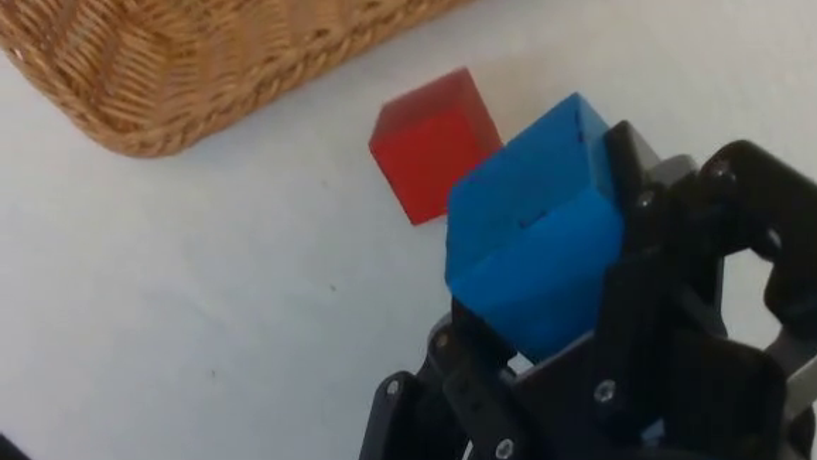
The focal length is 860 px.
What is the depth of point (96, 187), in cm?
49.1
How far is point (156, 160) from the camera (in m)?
0.477
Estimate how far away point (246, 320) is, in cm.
54.1
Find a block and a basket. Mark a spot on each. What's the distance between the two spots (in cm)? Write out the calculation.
Block: at (434, 132), depth ≈ 40.2 cm
Basket: at (151, 67), depth ≈ 42.0 cm
Difference in the image plane ≈ 14.2 cm
Depth difference = 42.0 - 40.2 = 1.8 cm
Distance = √(difference in the image plane² + depth difference²) = √(14.2² + 1.8²) = 14.3 cm
